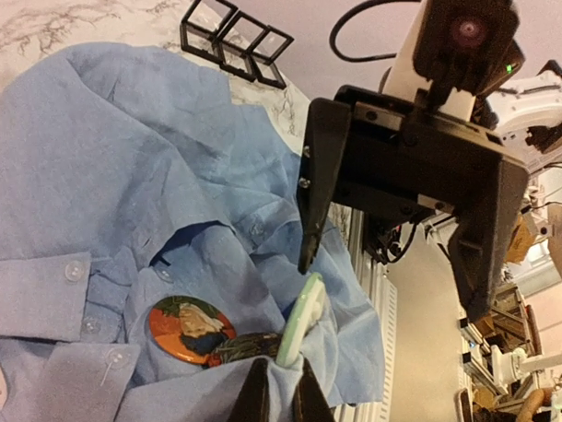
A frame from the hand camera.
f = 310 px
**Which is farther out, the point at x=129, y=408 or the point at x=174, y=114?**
point at x=174, y=114

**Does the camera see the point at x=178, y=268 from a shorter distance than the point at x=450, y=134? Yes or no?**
No.

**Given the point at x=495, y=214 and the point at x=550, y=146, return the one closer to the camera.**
point at x=495, y=214

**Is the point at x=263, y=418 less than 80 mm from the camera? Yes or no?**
Yes.

